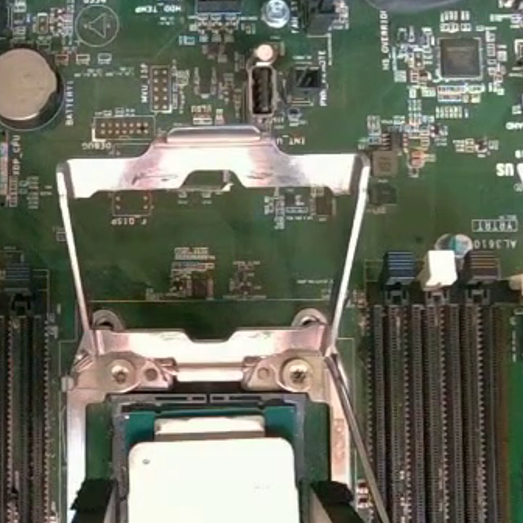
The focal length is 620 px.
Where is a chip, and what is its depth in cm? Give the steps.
Position in the image: (461, 63)
Edges: (439, 58), (480, 58)
Apparent span = 480 - 439 = 41 px
Real span: about 1.1 cm
Distance = focal length * real span / apparent span = 620 * 1.1 / 41 = 16.6 cm
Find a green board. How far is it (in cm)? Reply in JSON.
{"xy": [484, 171], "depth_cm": 17.0}
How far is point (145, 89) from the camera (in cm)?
17.3
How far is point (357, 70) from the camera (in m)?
0.172
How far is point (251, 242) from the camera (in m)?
0.170
